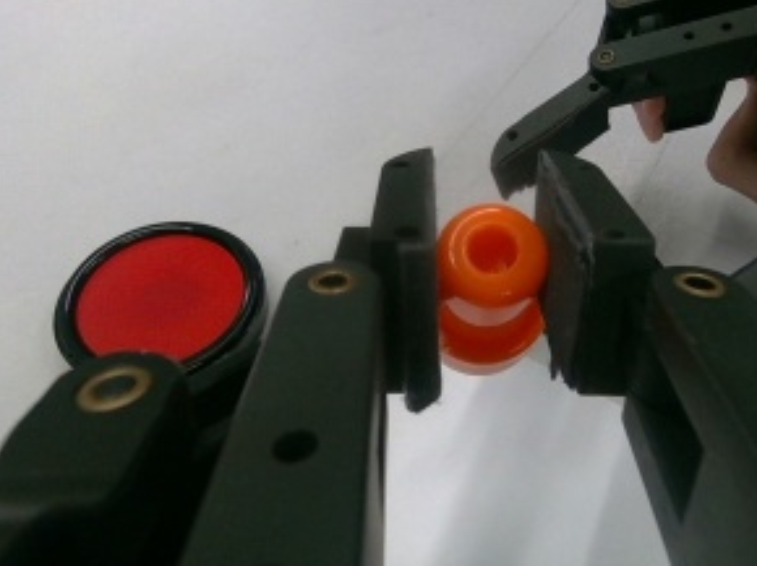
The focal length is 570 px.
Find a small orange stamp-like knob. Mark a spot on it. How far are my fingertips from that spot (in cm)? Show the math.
Where the fingertips would meet: at (471, 228), depth ~ 10.8 cm
Small orange stamp-like knob: at (489, 241), depth ~ 10.6 cm
Forward = object depth - fingertip depth = 10.6 - 10.8 = -0.2 cm
Right of the fingertips ~ 0.3 cm
Down from the fingertips ~ 0.2 cm
Straight-line distance = sqrt(forward**2 + right**2 + down**2) = sqrt((-0.2)**2 + 0.3**2 + 0.2**2) = 0.4 cm
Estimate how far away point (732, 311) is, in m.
0.07
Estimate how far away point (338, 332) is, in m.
0.07
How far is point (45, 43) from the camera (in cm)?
29.5
